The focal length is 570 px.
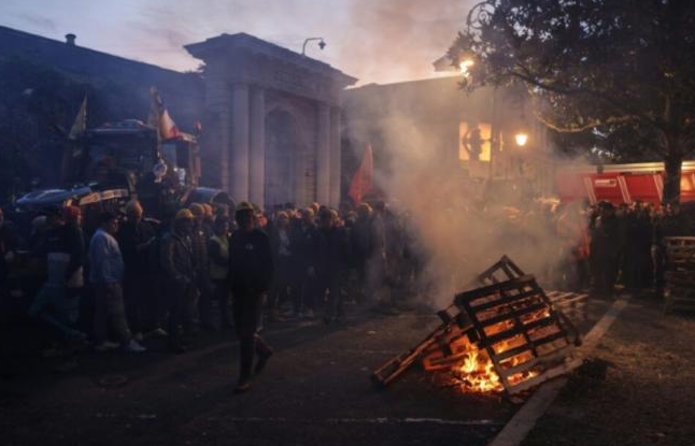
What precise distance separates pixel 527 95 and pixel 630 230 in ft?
22.2

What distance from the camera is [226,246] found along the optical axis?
25.7 feet

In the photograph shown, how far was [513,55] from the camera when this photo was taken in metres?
13.0

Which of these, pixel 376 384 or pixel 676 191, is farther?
pixel 676 191

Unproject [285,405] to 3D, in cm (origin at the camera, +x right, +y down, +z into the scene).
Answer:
(-54, 160, 497)

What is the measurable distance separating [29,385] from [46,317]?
1123 millimetres

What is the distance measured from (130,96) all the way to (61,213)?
14112 millimetres

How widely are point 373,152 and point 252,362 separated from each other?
1746 cm

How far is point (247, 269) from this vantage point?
17.7 feet

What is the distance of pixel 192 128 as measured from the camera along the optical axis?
18.9 m

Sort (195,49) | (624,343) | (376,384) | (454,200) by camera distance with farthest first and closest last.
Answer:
(195,49) → (454,200) → (624,343) → (376,384)

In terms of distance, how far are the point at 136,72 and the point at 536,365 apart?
2379cm

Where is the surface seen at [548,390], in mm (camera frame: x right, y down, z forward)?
(1822, 1524, 5178)

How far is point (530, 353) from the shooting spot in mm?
5642

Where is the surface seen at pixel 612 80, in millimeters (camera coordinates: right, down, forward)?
(5719, -3087, 12273)

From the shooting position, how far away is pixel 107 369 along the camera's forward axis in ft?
19.8

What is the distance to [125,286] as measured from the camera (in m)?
7.33

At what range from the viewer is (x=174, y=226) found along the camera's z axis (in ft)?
22.5

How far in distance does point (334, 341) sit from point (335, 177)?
15498 mm

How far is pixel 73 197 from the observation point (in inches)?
377

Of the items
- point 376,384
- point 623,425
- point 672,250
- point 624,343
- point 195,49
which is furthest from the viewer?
point 195,49

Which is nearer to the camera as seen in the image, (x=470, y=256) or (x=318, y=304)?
(x=318, y=304)
